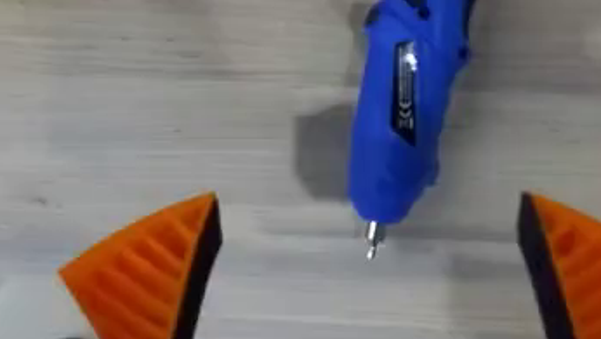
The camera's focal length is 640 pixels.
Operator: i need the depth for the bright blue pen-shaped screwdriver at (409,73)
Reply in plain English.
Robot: Along the camera's viewing axis, the bright blue pen-shaped screwdriver at (409,73) is 308mm out.
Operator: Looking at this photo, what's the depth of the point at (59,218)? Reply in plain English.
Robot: In this image, the depth of the point at (59,218) is roughly 400mm.
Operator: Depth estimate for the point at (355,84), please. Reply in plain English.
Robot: Judging by eye, the point at (355,84) is 356mm from the camera.
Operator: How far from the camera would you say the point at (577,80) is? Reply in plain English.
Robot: The z-distance from the camera to the point at (577,80) is 338mm.
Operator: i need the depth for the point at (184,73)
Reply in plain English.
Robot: The distance between the lens and the point at (184,73) is 369mm.
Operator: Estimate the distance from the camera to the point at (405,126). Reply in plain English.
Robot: The point at (405,126) lies at roughly 313mm from the camera.
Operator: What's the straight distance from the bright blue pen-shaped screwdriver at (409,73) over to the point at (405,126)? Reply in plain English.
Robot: The bright blue pen-shaped screwdriver at (409,73) and the point at (405,126) are 26mm apart.
